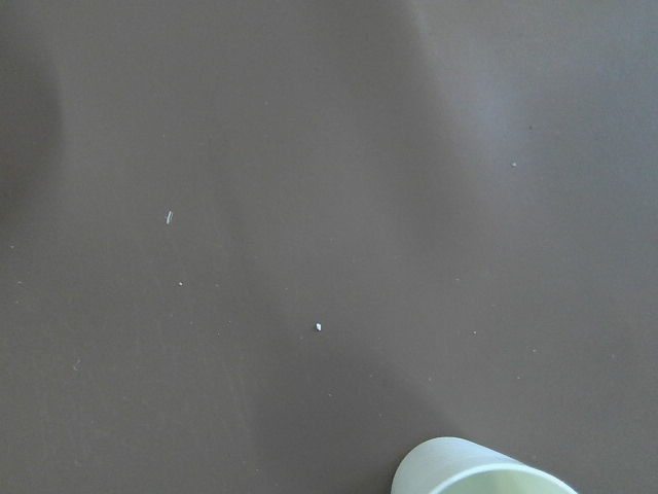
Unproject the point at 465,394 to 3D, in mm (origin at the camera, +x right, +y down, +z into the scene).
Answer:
(70, 75, 248)

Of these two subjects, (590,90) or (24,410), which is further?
(590,90)

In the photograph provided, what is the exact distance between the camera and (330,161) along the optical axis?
26.5 centimetres

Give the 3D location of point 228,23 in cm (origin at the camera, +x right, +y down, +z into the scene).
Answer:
(-5.8, -13.1, 27.7)

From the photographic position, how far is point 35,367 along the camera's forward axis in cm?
25.0

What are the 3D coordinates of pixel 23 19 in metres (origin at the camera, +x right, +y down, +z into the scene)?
(-0.180, -0.135, 0.278)

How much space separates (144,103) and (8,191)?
8.9 centimetres

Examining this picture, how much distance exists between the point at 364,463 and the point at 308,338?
0.069 metres

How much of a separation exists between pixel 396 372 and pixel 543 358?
0.077m

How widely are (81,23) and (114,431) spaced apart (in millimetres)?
230

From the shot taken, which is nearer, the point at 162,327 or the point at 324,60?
the point at 162,327

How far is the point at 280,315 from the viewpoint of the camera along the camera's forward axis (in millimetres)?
254

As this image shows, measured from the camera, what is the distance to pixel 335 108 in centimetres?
27.0

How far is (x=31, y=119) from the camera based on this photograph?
269 mm

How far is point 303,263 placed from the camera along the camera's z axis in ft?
0.845

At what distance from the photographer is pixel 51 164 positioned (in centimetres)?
26.6

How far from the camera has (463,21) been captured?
0.908 ft

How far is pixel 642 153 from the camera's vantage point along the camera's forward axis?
265 millimetres

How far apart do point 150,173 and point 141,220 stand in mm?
27

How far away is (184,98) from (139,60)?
0.117ft
